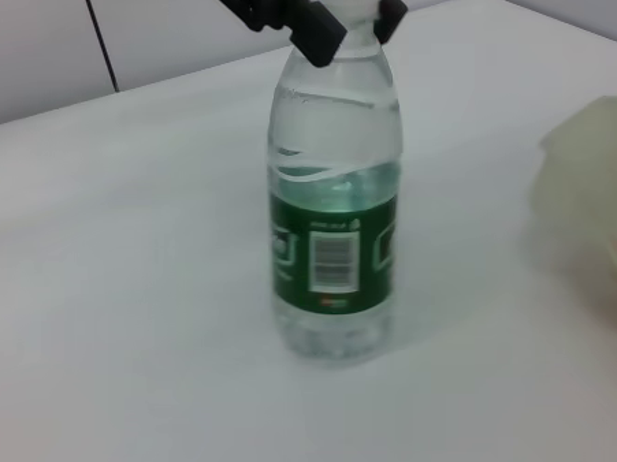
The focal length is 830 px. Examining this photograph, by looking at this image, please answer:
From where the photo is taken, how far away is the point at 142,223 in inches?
22.55

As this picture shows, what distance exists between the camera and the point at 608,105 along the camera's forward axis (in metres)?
0.47

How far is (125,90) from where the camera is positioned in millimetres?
842

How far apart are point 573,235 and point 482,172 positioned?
101mm

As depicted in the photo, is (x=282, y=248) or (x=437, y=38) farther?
(x=437, y=38)

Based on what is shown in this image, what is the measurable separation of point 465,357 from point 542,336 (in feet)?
0.12

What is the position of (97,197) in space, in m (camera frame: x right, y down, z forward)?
(-0.158, -0.025, 0.622)

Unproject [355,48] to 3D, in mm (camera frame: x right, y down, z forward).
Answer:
(19, -73, 334)

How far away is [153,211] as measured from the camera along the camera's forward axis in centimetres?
58.5

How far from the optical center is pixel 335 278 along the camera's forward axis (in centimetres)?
37.0

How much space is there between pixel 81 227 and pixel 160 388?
0.21 meters

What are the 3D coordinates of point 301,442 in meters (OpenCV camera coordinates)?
(-0.003, 0.092, 0.361)

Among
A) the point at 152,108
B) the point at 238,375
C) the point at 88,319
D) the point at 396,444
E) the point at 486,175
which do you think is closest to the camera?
the point at 396,444

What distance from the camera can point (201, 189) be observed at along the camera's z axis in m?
0.60

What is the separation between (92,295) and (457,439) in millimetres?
251

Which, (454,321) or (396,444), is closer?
(396,444)

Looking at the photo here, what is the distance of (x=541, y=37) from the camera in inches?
29.66

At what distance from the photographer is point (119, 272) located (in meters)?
0.52

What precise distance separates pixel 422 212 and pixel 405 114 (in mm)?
161

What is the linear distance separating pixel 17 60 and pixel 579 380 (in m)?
0.62

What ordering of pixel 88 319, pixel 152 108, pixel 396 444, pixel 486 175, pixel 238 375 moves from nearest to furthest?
1. pixel 396 444
2. pixel 238 375
3. pixel 88 319
4. pixel 486 175
5. pixel 152 108

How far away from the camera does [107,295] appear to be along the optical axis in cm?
49.7

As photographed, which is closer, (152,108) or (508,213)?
(508,213)
